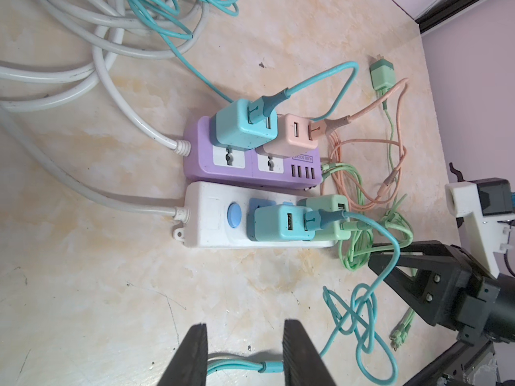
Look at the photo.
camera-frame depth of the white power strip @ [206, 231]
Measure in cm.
21.8 cm.
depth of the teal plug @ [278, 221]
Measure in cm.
20.7 cm.
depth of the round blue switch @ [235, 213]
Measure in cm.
23.5 cm.
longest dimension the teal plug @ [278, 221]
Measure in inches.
1.7 in.
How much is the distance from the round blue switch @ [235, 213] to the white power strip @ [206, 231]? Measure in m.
0.032 m.
